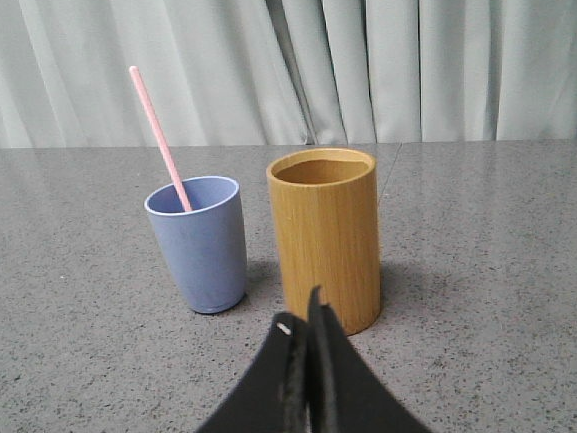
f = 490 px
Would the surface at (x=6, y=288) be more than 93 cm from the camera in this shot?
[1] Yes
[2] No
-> [2]
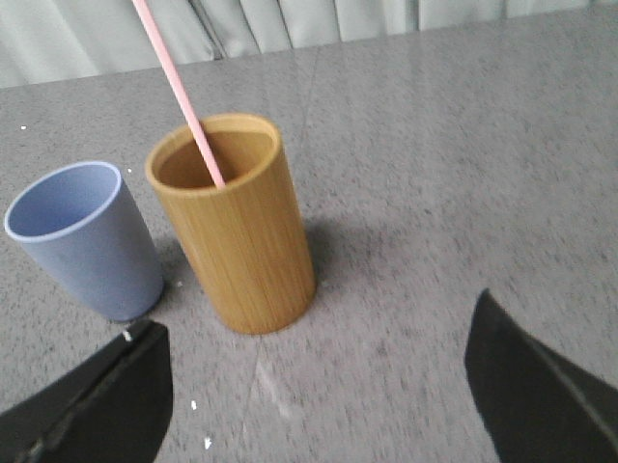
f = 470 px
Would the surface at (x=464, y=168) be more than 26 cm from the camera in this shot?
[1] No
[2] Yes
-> [2]
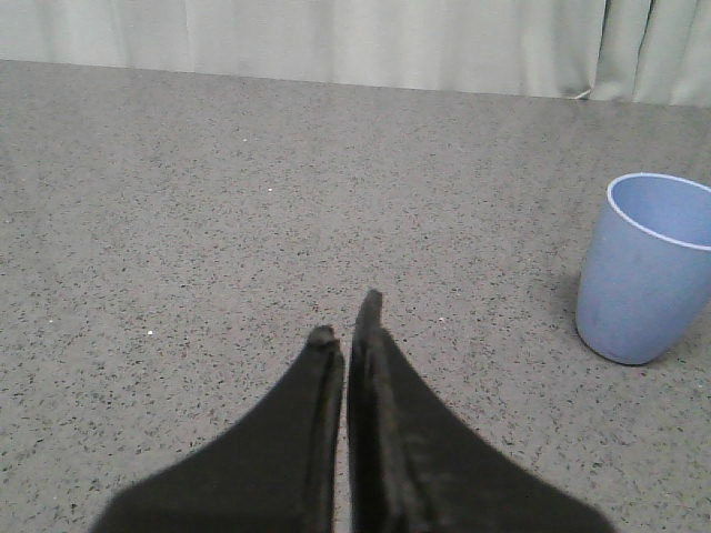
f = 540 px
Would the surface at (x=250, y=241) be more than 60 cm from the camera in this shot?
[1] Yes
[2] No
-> [2]
